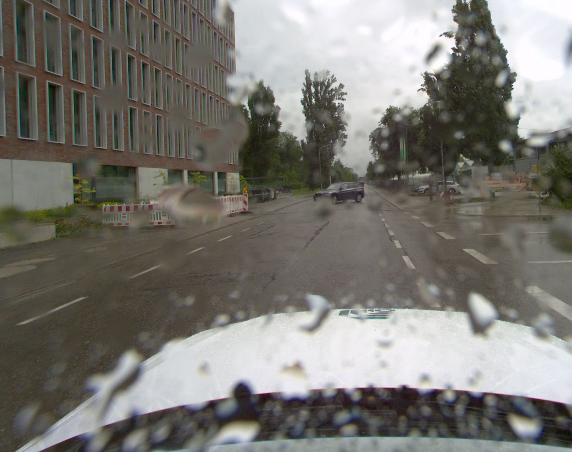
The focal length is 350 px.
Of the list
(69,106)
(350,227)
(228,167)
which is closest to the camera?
(350,227)

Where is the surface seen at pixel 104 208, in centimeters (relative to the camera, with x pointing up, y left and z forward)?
(89, 769, 1752)

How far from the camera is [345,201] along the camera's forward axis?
80.8 ft

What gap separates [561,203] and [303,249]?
13893 millimetres

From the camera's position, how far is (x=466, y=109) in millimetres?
19575

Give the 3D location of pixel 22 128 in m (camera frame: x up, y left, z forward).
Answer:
(4.58, 11.71, 18.59)

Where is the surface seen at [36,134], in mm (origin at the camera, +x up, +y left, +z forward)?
(4374, 11209, 18657)

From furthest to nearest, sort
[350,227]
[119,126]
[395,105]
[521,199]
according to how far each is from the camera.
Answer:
[395,105] → [119,126] → [521,199] → [350,227]

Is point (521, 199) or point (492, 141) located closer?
point (521, 199)

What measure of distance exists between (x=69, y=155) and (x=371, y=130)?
120 feet

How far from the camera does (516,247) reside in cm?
657

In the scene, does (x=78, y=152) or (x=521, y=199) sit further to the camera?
(x=78, y=152)

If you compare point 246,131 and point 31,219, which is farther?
point 246,131

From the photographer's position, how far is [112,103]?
23.2 metres

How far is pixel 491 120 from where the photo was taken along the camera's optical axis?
1895cm

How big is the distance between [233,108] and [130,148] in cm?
1758

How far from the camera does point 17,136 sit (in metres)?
17.9

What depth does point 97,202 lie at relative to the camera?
20.0 metres

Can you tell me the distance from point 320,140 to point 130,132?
57.4 meters

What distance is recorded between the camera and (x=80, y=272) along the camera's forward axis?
843 centimetres

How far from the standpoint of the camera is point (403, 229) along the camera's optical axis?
1000 centimetres

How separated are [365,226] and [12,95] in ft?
55.0

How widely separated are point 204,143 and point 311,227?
84.0 feet
